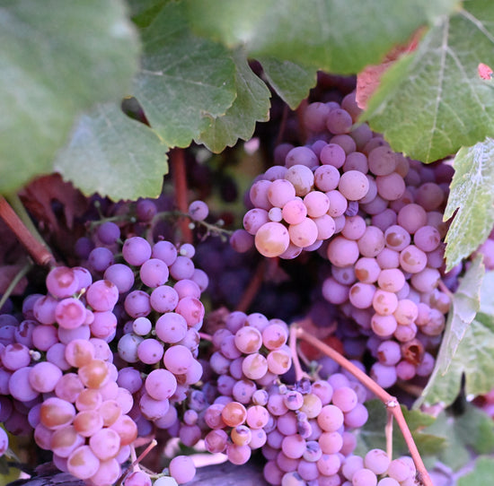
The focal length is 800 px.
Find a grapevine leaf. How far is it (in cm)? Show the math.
Location: (461, 313)
Edges: (440, 373), (480, 257)
Size in pixels = sqrt((480 - 440)^2 + (373 - 257)^2) = 123 px
Real size: about 6.1 cm
Distance from the camera = focal length * real size / size in pixels = 800 * 6.1 / 123 = 39.7 cm
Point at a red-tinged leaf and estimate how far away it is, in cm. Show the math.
Location: (380, 69)
Edges: (355, 97), (420, 30)
Size in pixels = sqrt((420 - 355)^2 + (97 - 30)^2) = 93 px
Real size: about 4.3 cm
Distance from the camera = focal length * real size / size in pixels = 800 * 4.3 / 93 = 37.0 cm
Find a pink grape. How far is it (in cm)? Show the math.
Location: (272, 239)
Edges: (261, 254), (282, 224)
Size in pixels = sqrt((282 - 261)^2 + (254 - 224)^2) = 37 px
Real size: about 1.6 cm
Distance from the camera = focal length * real size / size in pixels = 800 * 1.6 / 37 = 34.6 cm
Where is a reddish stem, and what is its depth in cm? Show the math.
Location: (180, 191)
Edges: (176, 149), (187, 242)
Size in pixels = sqrt((187 - 176)^2 + (242 - 149)^2) = 94 px
Real size: about 5.2 cm
Distance from the camera = focal length * real size / size in pixels = 800 * 5.2 / 94 = 44.3 cm
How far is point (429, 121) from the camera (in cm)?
34.3
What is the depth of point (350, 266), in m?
0.399
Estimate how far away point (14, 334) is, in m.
0.349
